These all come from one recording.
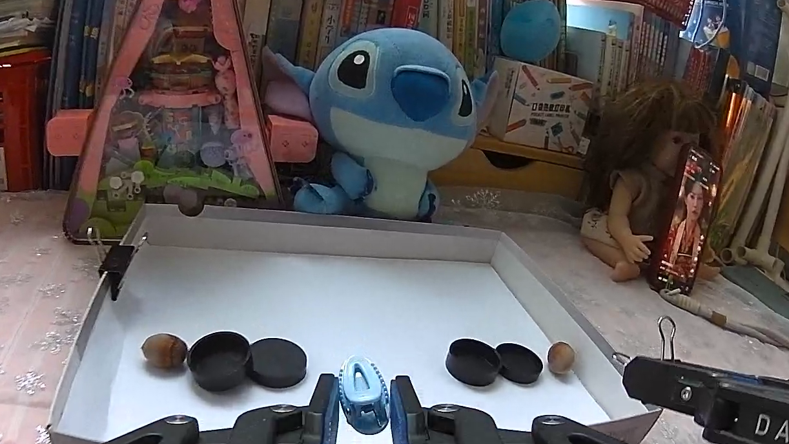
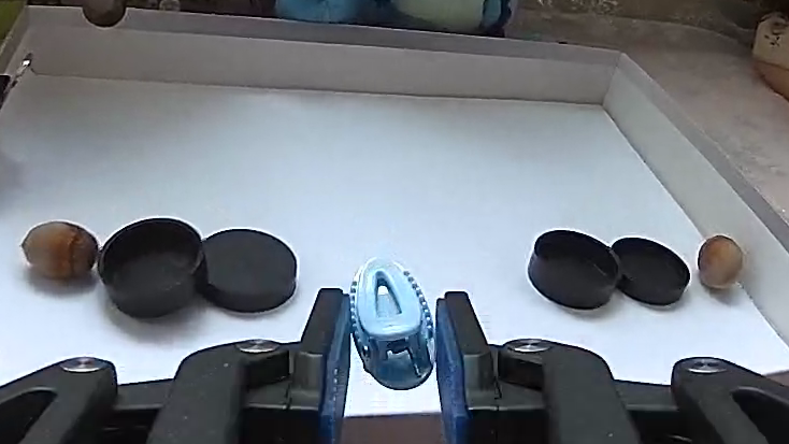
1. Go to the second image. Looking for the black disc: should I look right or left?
left
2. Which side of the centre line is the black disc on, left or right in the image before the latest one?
left
